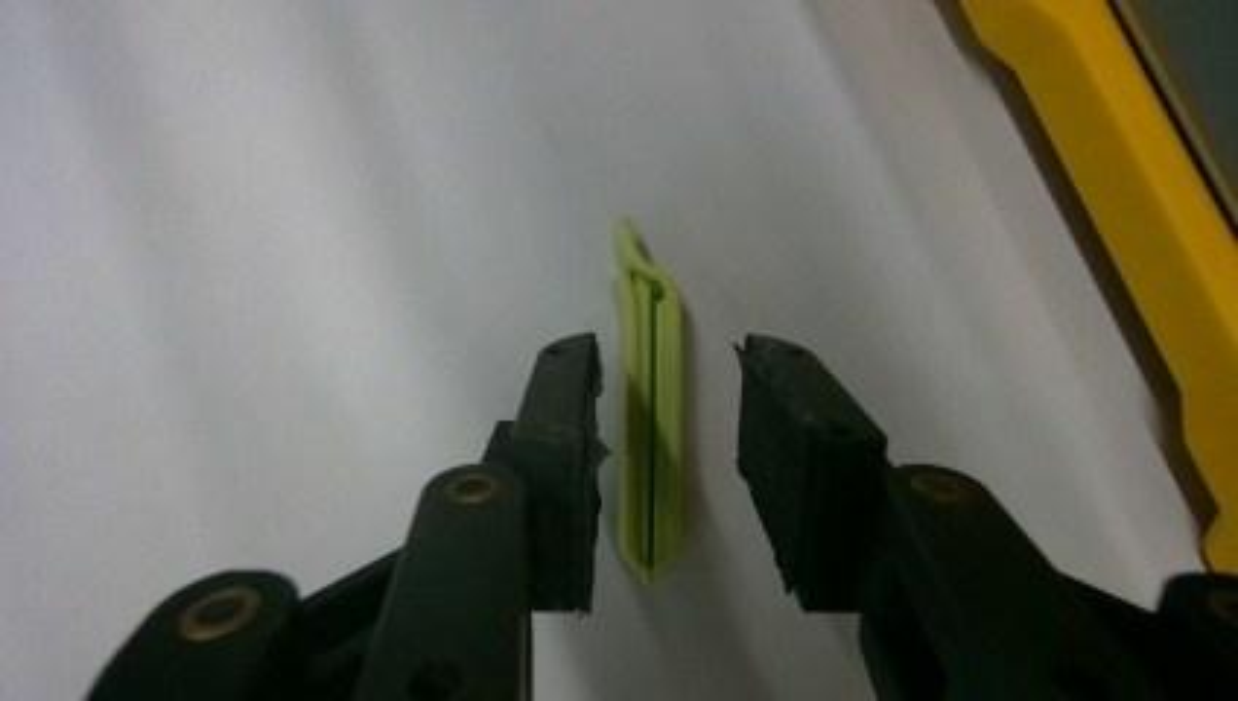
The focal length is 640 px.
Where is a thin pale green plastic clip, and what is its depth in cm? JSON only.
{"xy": [652, 495], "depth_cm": 12.1}
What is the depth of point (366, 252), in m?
0.129
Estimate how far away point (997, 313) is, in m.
0.138
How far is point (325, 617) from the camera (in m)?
0.062
